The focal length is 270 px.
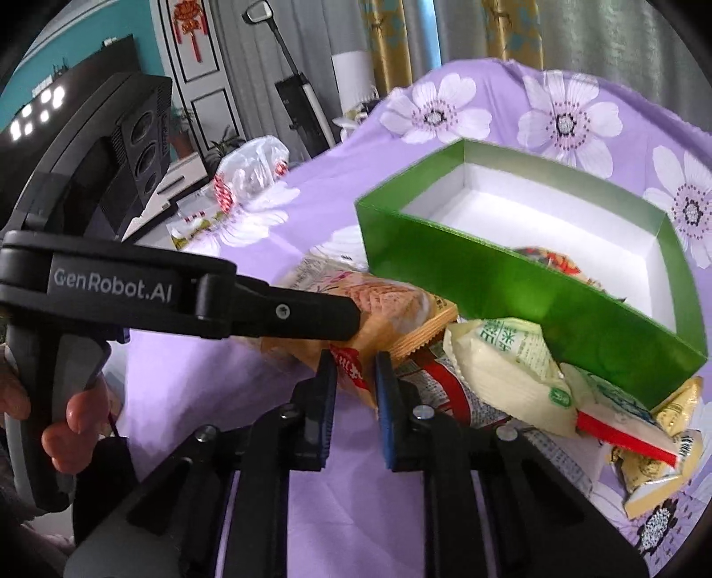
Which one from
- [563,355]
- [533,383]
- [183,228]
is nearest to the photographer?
[533,383]

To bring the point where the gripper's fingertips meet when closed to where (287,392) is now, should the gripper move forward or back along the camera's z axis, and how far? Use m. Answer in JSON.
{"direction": "forward", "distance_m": 0.034}

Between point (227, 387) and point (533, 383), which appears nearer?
point (533, 383)

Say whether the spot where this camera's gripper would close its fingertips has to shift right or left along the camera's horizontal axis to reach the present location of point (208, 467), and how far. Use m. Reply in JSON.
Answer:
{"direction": "left", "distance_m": 0.039}

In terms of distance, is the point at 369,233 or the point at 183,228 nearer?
the point at 369,233

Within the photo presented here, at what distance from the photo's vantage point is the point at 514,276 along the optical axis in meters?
0.132

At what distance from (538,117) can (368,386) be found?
0.525 m

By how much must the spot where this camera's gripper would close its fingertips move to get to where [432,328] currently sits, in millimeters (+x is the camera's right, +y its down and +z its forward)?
(37, -17, 5)

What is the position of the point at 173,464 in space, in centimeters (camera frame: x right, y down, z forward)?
(-4.7, 4.4, 4.7)

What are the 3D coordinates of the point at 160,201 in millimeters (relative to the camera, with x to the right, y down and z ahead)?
(-1386, -631, 1485)

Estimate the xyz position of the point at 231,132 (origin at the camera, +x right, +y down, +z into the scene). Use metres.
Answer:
(-1.068, -1.336, 1.850)

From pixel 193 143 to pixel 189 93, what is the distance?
44.8 cm

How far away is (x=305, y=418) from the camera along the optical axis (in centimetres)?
7.5

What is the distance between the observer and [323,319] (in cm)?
10.3

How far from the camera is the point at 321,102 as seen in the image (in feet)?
4.015

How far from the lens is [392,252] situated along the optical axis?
0.639 ft

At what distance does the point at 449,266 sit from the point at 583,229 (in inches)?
8.52

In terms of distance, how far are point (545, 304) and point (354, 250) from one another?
6.94 inches

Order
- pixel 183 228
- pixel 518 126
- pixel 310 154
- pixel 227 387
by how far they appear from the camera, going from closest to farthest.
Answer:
pixel 227 387 < pixel 518 126 < pixel 183 228 < pixel 310 154

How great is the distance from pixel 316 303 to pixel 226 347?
13.4cm

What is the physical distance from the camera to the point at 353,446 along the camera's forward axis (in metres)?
0.135

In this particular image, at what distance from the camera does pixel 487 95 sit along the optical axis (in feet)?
1.321

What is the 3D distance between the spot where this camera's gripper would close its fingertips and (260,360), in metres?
0.090

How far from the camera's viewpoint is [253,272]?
0.850 feet

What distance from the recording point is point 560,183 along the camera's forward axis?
0.717 feet

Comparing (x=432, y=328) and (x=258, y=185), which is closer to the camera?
(x=432, y=328)

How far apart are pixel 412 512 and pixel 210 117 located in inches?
97.93
